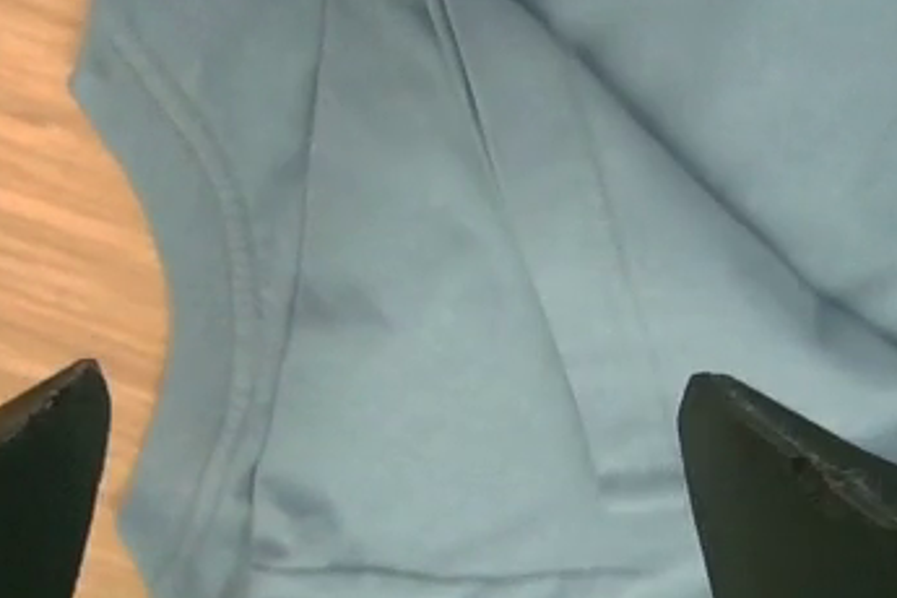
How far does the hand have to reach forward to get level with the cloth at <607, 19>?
116 mm along the approach axis.
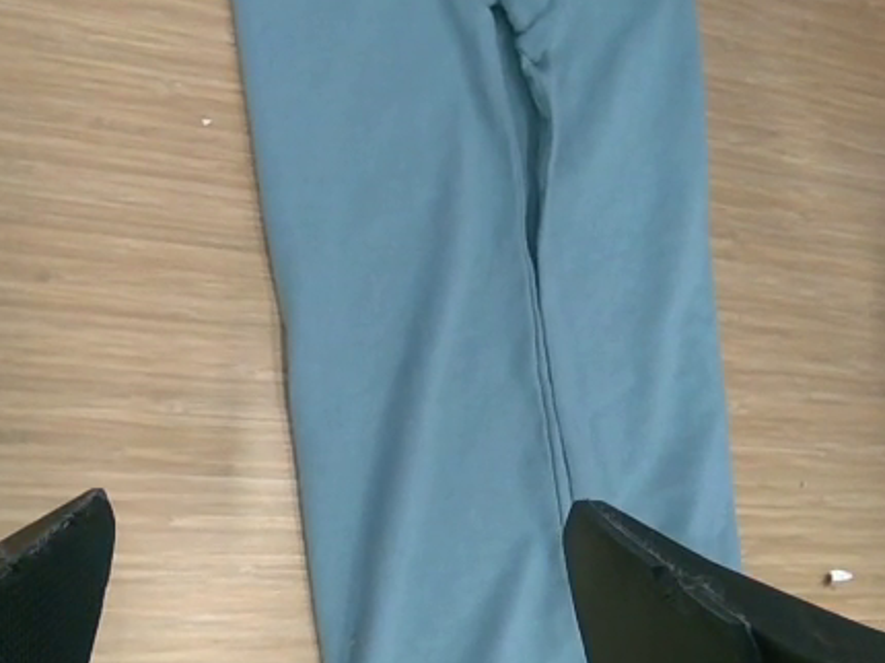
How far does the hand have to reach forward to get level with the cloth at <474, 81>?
298 mm along the approach axis.
